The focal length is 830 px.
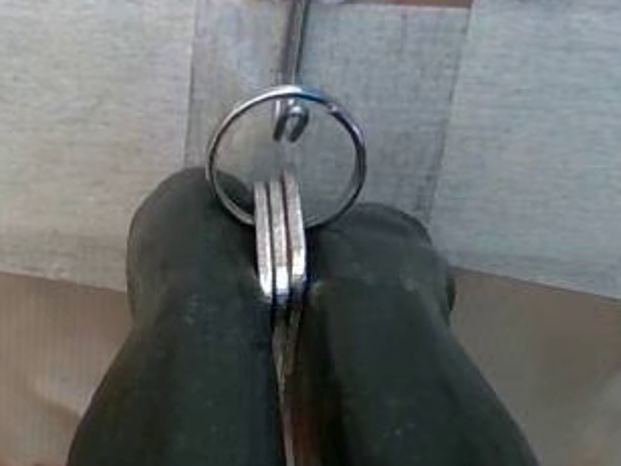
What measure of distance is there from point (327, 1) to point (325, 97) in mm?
11

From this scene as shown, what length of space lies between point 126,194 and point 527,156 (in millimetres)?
50

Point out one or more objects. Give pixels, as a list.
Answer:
- silver key ring (287, 146)

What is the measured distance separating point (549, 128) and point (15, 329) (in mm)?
79

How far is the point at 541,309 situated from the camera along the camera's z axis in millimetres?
116

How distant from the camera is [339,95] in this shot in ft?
0.320

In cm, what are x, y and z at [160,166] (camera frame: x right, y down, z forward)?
(-1.9, -0.8, 10.2)

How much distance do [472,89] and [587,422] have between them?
58 mm

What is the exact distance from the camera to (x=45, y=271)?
111 mm

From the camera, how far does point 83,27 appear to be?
0.093m

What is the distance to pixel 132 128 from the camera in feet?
0.326

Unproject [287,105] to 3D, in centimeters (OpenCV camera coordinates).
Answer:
(-0.3, -1.5, 9.8)

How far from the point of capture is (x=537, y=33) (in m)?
0.095

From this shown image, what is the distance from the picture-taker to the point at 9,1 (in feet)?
0.298

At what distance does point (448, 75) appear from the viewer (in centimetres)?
9.7
